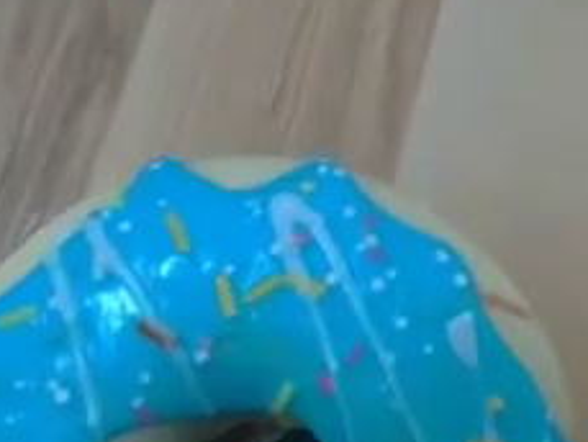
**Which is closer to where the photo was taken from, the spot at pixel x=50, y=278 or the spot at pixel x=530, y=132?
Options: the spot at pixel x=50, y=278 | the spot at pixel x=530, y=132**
the spot at pixel x=50, y=278

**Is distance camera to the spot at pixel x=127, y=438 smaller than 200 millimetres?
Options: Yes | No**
Yes

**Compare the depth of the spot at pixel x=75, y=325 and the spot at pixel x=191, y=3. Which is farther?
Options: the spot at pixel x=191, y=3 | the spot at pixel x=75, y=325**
the spot at pixel x=191, y=3

